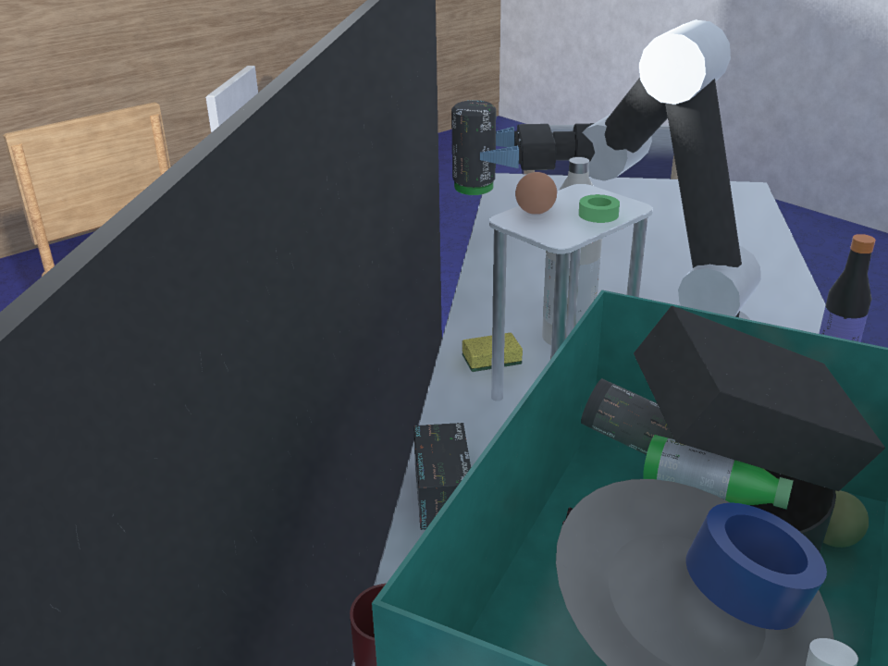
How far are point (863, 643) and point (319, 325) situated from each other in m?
0.75

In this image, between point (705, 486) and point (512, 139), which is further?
point (512, 139)

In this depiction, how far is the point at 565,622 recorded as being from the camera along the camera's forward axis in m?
0.96

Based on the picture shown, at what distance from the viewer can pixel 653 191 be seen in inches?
81.07

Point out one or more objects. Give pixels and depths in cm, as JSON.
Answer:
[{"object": "bottle", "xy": [850, 294], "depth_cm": 129.2}, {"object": "sponge", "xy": [482, 352], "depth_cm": 139.7}]

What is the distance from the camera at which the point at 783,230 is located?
73.16 inches

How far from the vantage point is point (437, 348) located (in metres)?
2.39

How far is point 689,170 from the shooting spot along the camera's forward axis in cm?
133.5

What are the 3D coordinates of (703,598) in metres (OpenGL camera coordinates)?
(0.237, -0.242, -0.804)

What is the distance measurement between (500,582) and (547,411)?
205 millimetres

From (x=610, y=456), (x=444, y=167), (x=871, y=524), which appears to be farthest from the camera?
(x=444, y=167)

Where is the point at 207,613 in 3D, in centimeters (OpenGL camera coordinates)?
(-22.8, -27.1, -84.8)

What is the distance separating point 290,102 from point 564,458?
57.0 cm

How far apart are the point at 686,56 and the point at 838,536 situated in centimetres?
67.7

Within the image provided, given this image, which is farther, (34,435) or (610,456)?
(610,456)

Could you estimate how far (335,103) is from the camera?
1.20m

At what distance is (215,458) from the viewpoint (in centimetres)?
84.7

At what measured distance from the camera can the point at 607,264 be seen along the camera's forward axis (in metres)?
1.73
